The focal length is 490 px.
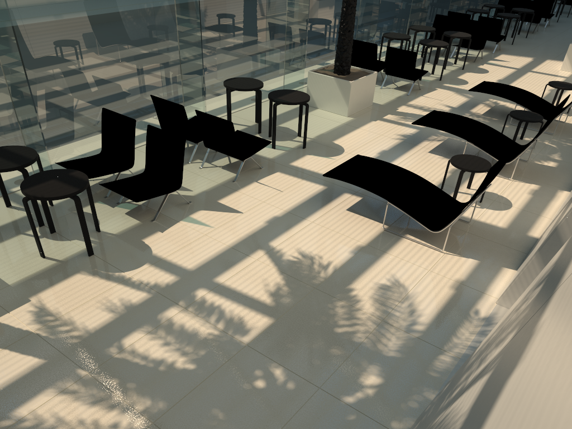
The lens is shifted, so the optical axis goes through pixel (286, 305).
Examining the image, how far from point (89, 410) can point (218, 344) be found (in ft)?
4.05

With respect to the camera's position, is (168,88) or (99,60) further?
(168,88)

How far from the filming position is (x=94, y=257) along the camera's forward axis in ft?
18.1

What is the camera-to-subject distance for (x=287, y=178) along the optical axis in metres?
7.29

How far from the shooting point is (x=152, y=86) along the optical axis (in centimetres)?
765

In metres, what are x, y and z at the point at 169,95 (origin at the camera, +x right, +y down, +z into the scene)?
(-1.91, -3.44, 7.97)

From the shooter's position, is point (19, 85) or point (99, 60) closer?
point (19, 85)

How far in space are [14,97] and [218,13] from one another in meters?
3.80

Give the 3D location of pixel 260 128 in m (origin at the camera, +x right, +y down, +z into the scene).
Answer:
(-0.45, -3.11, 8.58)

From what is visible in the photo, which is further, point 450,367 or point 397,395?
point 450,367

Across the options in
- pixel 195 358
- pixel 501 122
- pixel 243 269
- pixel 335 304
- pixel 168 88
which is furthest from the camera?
pixel 501 122

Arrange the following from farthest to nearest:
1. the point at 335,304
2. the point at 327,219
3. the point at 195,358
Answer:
the point at 327,219 > the point at 335,304 > the point at 195,358

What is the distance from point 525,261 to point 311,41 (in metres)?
7.59

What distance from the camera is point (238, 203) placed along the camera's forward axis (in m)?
6.64

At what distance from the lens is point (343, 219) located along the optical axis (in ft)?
21.1

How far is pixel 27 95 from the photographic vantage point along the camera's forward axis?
228 inches

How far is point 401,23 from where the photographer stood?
1319 cm

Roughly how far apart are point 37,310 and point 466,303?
4.38 m

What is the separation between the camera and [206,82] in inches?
335

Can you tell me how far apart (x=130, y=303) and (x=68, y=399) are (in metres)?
1.25

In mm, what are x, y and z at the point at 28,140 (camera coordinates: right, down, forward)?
(-3348, -2138, 6325)

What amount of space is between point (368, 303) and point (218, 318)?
1.57m

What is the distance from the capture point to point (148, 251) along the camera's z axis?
5.66m
